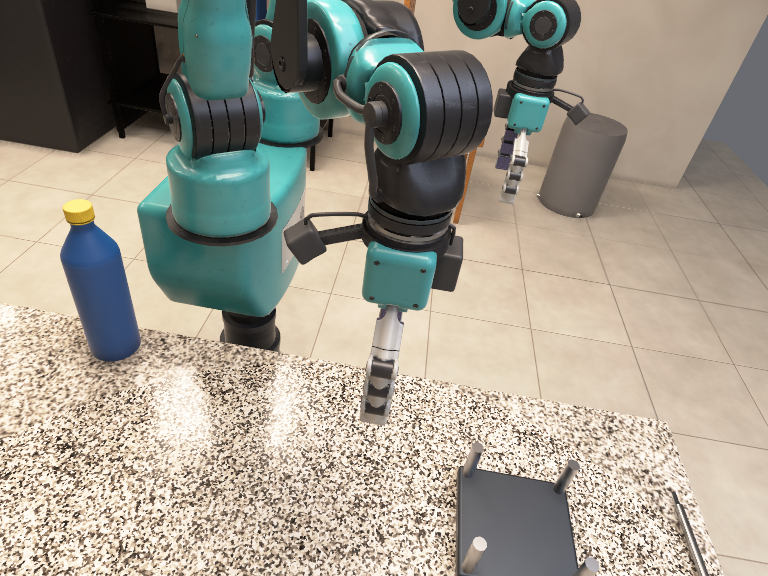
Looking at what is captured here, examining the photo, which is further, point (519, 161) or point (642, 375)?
point (642, 375)

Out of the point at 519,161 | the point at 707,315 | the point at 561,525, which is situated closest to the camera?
the point at 561,525

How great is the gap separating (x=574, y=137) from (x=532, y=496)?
2628mm

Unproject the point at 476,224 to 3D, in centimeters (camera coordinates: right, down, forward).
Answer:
(52.4, -36.0, 295.4)

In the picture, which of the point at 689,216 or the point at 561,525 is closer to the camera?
the point at 561,525

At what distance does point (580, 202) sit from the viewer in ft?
10.138

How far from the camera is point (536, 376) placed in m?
2.087

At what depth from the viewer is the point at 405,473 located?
2.383 ft

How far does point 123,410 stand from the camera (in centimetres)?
74.9

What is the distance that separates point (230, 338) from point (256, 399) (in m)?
0.441

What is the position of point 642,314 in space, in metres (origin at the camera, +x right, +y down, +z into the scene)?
(1.235, 0.127, 2.492)

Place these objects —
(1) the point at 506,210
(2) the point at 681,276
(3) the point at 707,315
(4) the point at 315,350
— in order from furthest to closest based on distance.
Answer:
(1) the point at 506,210 > (2) the point at 681,276 > (3) the point at 707,315 > (4) the point at 315,350

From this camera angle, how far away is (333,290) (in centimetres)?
234.6

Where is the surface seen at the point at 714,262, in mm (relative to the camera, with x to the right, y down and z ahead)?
(1871, -144, 2953)

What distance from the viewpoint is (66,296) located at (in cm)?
210.9

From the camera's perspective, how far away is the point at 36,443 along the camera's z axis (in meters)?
0.693

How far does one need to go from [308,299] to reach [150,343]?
1426mm

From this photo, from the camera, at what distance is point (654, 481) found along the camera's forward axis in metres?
0.767

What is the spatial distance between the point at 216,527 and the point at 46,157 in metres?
3.042

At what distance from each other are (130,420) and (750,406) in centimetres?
230.8

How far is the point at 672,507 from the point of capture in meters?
0.737

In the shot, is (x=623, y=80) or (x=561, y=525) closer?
(x=561, y=525)

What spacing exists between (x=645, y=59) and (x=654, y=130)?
18.71 inches
